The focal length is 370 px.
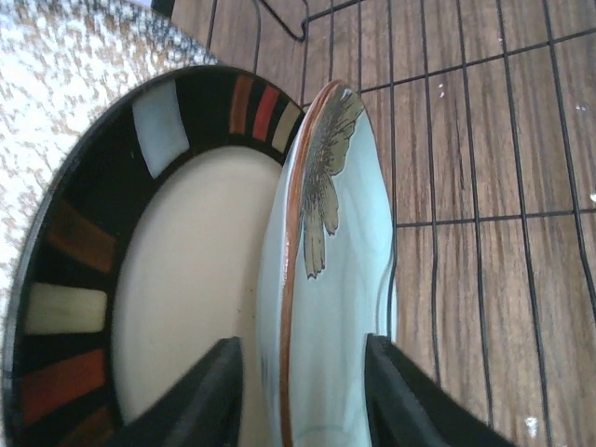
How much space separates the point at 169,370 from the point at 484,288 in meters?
0.20

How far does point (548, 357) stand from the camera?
0.21 meters

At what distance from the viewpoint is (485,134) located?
0.26 metres

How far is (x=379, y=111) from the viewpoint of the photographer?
0.31m

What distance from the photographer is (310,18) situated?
371 mm

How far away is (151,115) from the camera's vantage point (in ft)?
0.39

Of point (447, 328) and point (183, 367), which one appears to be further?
point (447, 328)

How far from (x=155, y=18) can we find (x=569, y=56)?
268mm

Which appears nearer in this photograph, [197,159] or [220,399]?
[220,399]

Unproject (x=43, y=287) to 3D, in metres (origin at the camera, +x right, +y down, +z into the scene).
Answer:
(-0.063, 0.015, 0.088)

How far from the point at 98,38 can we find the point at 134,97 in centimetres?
10.5

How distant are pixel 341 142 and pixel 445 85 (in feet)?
0.63

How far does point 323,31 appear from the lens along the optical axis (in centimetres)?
36.1

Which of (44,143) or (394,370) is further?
(44,143)

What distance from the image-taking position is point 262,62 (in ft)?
1.28

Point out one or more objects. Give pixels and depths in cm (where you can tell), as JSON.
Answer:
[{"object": "green plate", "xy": [335, 279]}, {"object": "striped plate", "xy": [186, 269], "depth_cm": 14.5}, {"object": "rack", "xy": [485, 219], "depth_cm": 24.5}]

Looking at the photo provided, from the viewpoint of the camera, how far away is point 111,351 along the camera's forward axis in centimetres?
11.0

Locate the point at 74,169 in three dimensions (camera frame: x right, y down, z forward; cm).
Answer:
(-5.9, -1.5, 9.5)
